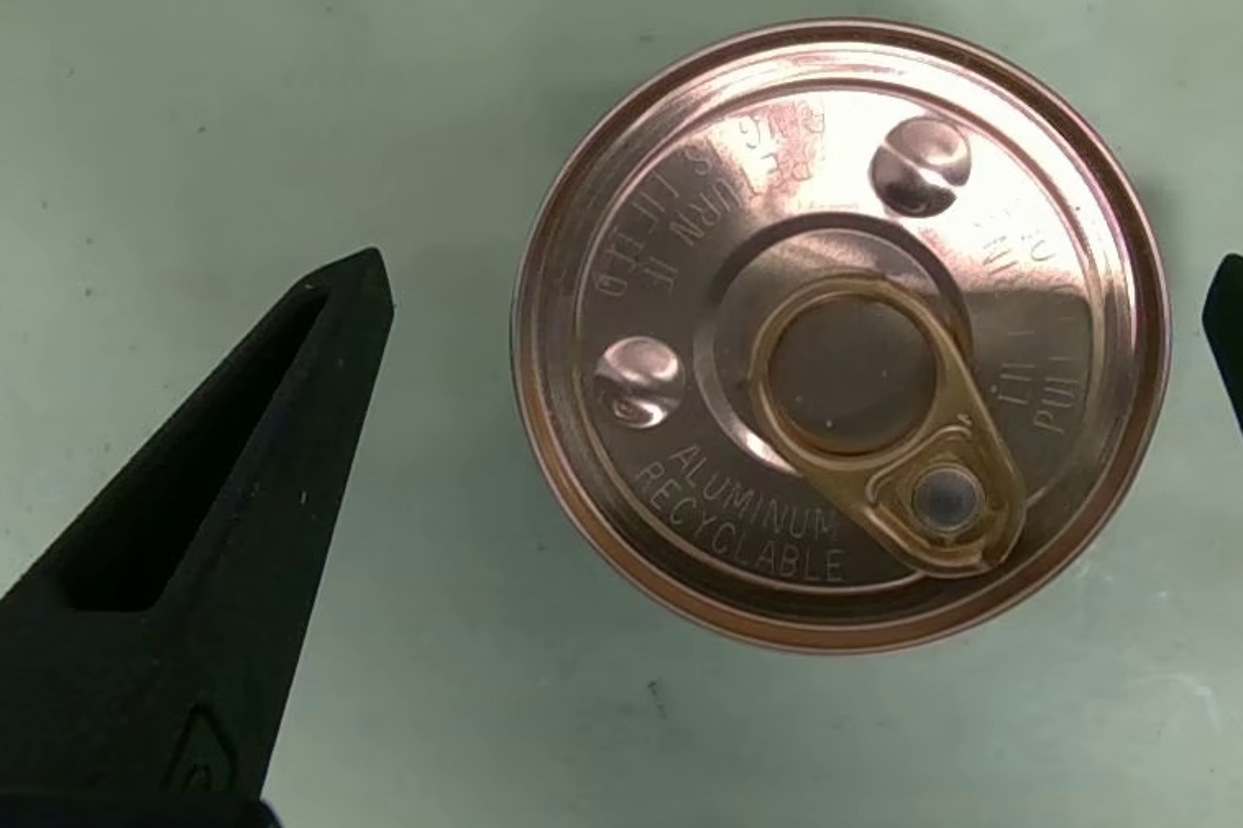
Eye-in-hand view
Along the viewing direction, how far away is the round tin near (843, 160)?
0.113 m
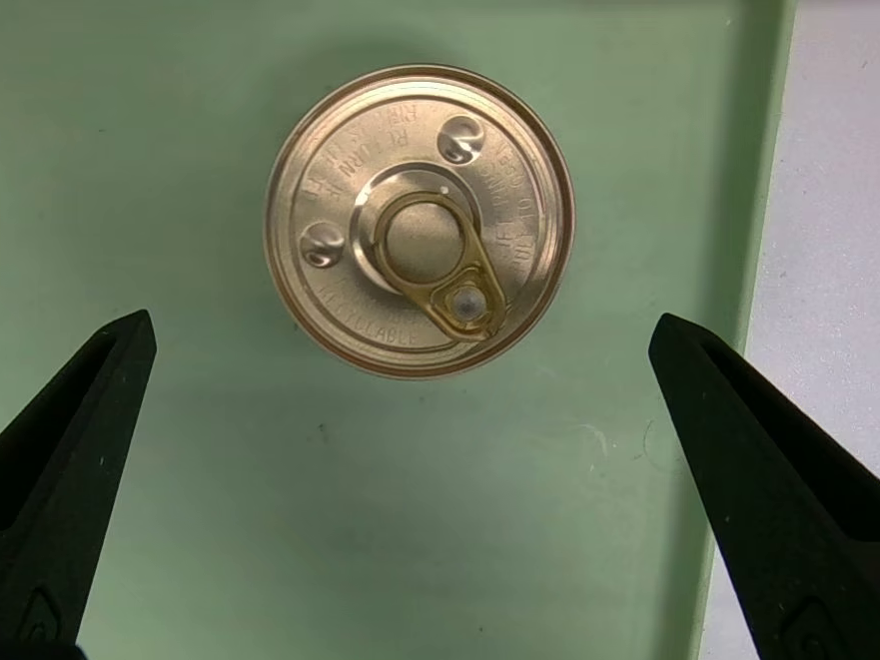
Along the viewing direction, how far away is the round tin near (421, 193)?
0.144 m
